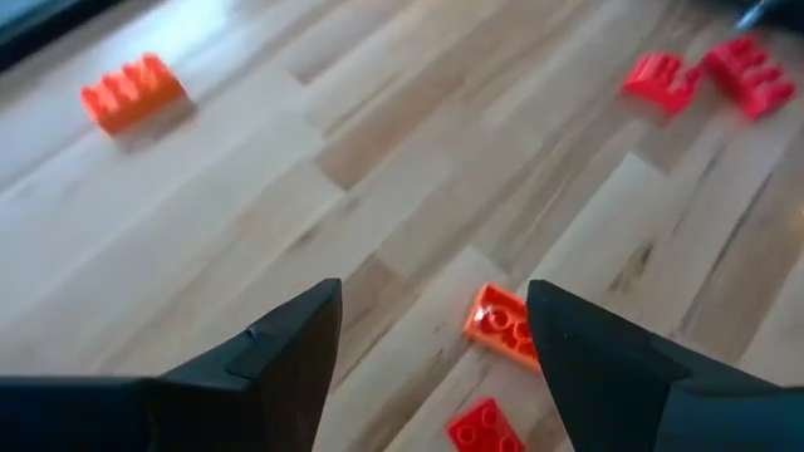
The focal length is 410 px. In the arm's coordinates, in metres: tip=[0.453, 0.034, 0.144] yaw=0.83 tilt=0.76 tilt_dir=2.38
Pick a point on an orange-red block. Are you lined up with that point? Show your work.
Orange-red block: pixel (504, 323)
Going straight down, the gripper lands at: (416, 360)
Offset right in the picture ~ 0.052 m
Offset up in the picture ~ 0.019 m
Picture right, in the arm's axes = (cos(yaw), sin(yaw)) = (cos(0.83), sin(0.83)) = (0.675, 0.738)
Picture up, in the arm's axes = (-sin(yaw), cos(yaw)) = (-0.738, 0.675)
Move = offset right * picture right + offset up * picture up = 0.052 * (0.675, 0.738) + 0.019 * (-0.738, 0.675) = (0.021, 0.051) m
Goal = tip + move = (0.453, 0.034) + (0.021, 0.051) = (0.474, 0.085) m
Length of the move = sqrt(0.021**2 + 0.051**2) = 0.055 m
Lined up (within 0.02 m)? 0.055 >= 0.02, so no
